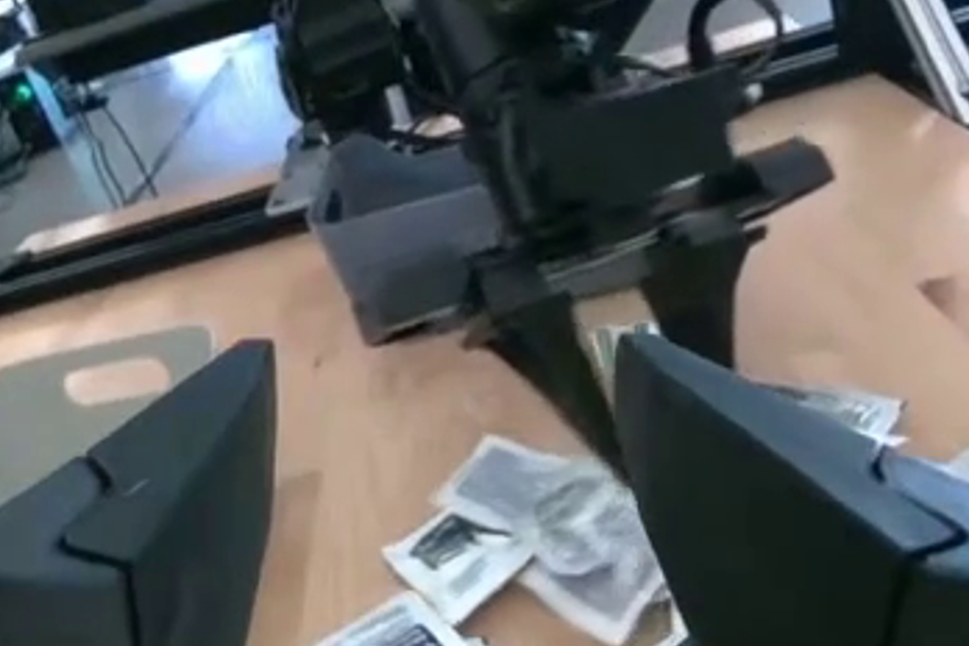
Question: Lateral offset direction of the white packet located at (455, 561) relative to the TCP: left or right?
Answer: From what I can see, right.

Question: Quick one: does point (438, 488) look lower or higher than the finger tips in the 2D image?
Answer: In the 2D image, point (438, 488) appears lower than the finger tips.

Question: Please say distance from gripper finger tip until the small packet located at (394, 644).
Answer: Close to 243 mm.

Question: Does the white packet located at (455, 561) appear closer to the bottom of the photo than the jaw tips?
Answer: Yes.

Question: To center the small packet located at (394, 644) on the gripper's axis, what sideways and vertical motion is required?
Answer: The gripper should go 3 mm right and 194 mm down.

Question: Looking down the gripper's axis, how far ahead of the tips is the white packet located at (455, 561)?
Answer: 178 mm ahead.

